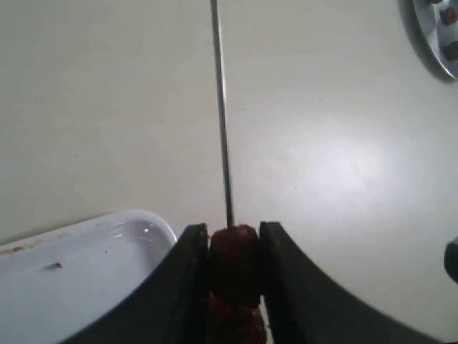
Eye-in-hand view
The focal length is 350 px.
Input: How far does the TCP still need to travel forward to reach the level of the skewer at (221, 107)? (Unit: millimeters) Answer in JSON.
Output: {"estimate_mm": 184}
